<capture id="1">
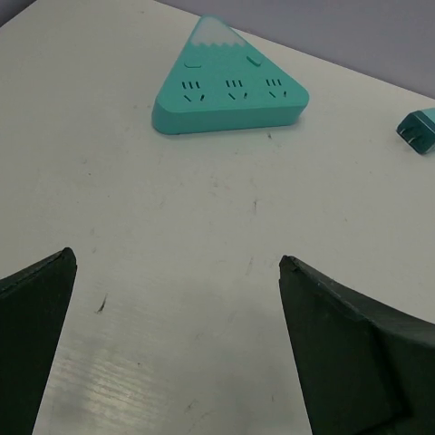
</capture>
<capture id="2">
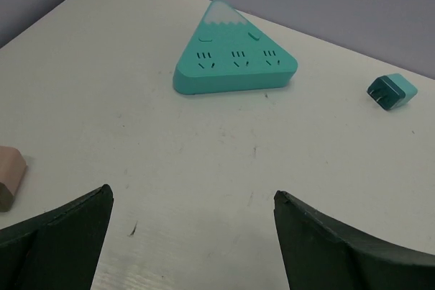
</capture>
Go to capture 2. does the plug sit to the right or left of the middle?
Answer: Right.
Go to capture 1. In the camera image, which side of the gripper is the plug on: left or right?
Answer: Right.
